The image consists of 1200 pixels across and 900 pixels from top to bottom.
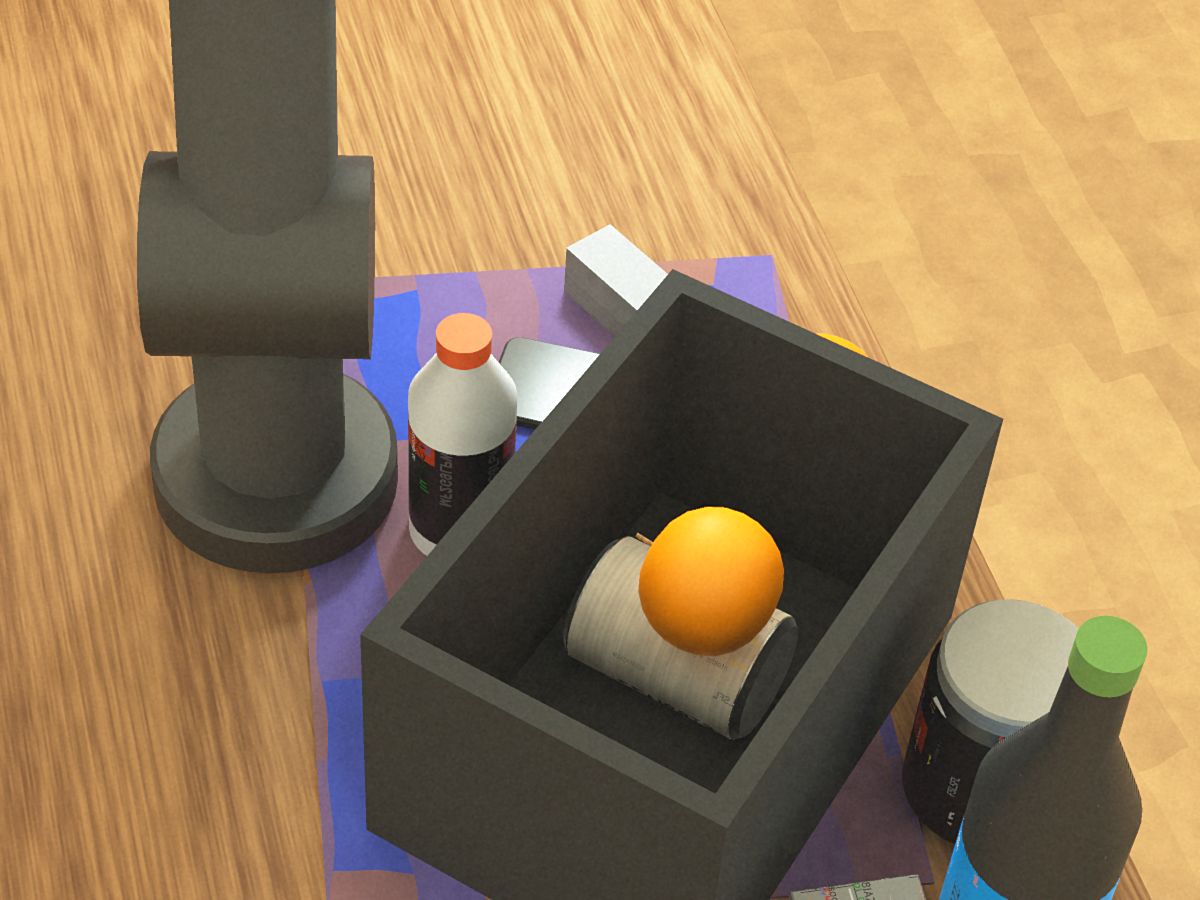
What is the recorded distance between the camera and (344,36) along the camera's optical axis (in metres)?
1.732

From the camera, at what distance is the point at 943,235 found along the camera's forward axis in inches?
109.85

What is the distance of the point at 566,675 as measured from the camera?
4.484 feet

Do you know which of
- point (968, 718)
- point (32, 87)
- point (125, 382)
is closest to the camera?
point (968, 718)

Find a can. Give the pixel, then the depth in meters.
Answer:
(662,668), 1.309 meters

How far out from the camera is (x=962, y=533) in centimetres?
132.5

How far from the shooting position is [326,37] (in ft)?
4.032

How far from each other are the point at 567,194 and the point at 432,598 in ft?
1.659

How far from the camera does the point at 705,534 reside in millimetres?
1244

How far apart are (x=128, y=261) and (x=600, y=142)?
1.084 feet

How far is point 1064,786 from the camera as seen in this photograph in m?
1.070

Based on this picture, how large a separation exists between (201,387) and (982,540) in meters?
1.293

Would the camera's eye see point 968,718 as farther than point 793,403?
No

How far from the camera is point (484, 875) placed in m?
1.260

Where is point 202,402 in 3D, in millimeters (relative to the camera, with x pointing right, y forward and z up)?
(-221, 1369, 26)

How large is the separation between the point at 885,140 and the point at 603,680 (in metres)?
1.640

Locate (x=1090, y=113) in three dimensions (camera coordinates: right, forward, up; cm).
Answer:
(58.8, 294.6, 40.3)

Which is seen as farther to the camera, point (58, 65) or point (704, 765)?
point (58, 65)
